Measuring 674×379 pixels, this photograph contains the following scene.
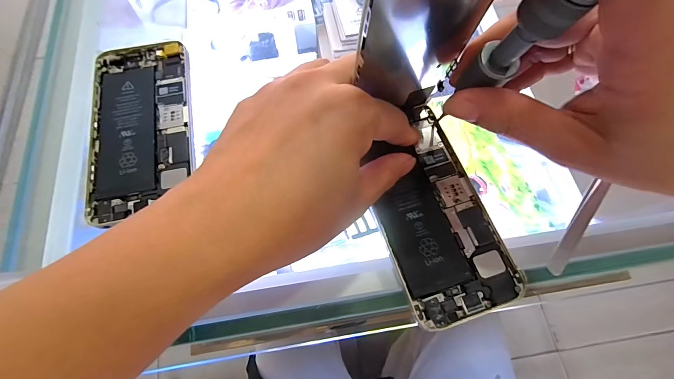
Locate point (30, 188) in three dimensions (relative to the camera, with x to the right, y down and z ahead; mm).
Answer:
(-180, -1, 193)

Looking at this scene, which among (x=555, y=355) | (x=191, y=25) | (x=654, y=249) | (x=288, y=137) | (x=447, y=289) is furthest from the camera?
(x=555, y=355)

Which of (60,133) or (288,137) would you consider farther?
(60,133)

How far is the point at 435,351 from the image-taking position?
565mm

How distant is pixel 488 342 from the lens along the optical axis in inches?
21.96

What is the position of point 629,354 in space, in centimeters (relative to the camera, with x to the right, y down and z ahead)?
(88.0, 49.7, 99.0)

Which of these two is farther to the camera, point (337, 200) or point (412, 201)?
point (412, 201)

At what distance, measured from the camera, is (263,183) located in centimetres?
11.7

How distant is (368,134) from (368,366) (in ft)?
3.139

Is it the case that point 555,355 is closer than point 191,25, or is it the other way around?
point 191,25

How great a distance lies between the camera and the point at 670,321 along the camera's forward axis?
3.373 ft

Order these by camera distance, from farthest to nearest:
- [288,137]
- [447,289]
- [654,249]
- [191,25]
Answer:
[191,25] > [654,249] > [447,289] > [288,137]

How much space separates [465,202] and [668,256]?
0.128 m

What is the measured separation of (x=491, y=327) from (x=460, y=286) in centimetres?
49.8

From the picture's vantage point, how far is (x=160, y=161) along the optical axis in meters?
0.192

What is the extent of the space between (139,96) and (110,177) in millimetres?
56

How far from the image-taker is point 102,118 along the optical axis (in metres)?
0.203

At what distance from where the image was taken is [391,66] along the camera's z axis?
21.8cm

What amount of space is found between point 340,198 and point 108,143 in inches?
6.10

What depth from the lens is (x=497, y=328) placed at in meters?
0.583

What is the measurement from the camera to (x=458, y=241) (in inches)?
6.91

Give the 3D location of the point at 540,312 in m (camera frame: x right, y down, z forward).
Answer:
(0.632, 0.381, 1.021)

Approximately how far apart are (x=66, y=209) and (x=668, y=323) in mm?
1505
